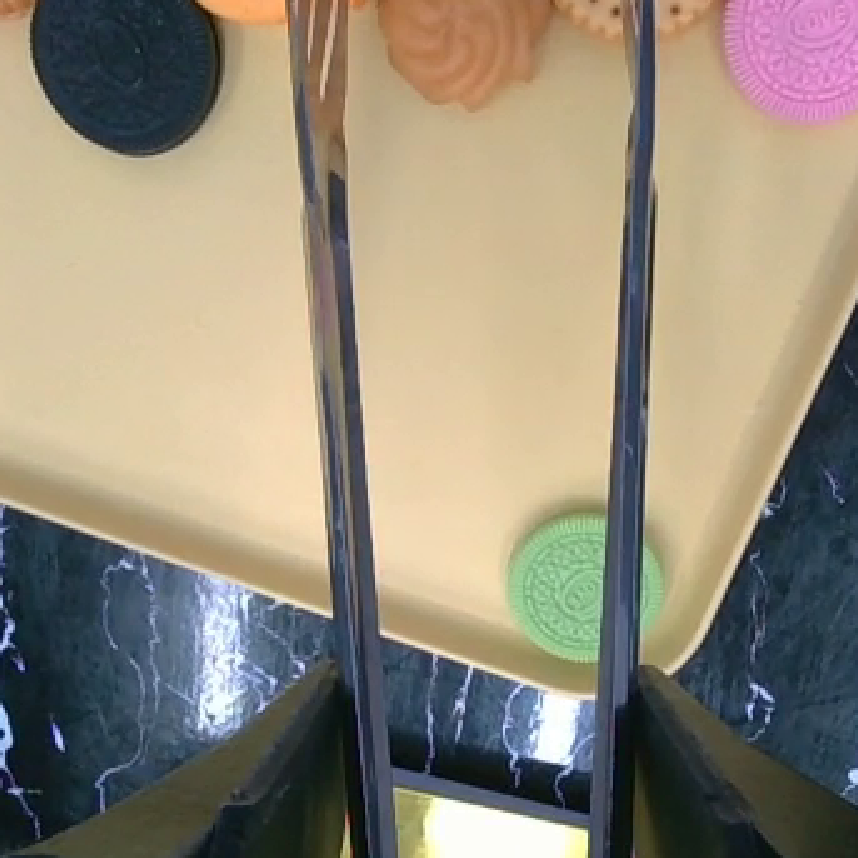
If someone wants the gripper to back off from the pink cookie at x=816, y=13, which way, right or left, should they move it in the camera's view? left
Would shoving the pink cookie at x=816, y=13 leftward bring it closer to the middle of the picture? yes
